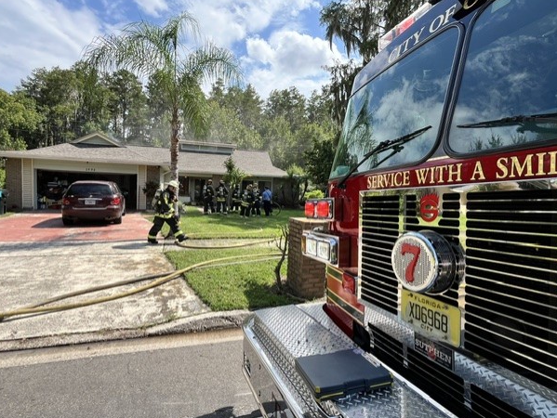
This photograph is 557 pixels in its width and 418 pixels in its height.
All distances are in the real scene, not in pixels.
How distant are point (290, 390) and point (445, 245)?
0.89 meters

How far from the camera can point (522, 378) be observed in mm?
1147

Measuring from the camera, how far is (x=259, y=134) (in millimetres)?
59986

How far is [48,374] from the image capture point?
2.99 m

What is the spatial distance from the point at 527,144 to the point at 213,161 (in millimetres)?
25452

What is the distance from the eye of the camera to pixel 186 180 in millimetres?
25466

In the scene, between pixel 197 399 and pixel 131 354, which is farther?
pixel 131 354

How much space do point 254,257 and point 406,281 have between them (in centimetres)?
610

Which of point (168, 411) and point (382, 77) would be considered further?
point (168, 411)

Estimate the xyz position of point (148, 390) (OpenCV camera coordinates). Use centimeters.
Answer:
(-106, 148, 280)

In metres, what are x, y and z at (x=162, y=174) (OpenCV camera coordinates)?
(-7.36, -2.21, 21.66)

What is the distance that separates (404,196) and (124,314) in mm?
3920

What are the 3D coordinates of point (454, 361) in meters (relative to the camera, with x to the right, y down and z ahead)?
(0.70, 0.61, 1.38)

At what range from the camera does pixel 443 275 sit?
1.30m

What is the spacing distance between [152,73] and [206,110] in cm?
176

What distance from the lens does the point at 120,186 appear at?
2572cm

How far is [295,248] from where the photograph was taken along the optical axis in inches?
195

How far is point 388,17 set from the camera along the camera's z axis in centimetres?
1650

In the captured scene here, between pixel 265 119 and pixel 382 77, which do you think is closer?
pixel 382 77

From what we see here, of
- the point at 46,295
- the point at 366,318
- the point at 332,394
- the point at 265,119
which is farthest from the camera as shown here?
the point at 265,119

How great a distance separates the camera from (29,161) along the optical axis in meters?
17.2

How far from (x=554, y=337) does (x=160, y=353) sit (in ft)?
10.8

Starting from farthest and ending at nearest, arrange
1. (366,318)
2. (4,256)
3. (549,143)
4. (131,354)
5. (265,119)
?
(265,119) > (4,256) > (131,354) > (366,318) > (549,143)
